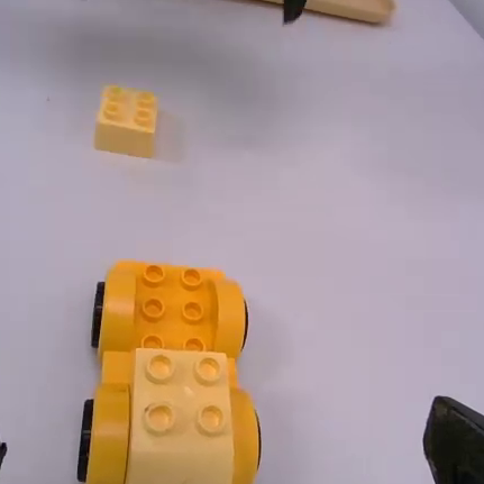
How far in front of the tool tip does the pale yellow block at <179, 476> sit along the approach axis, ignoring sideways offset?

Approx. 0.021 m.

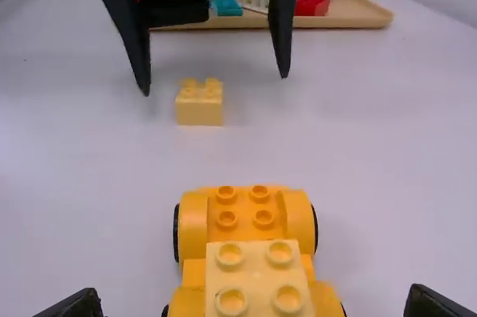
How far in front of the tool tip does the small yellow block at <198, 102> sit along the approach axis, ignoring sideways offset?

Approx. 0.153 m.

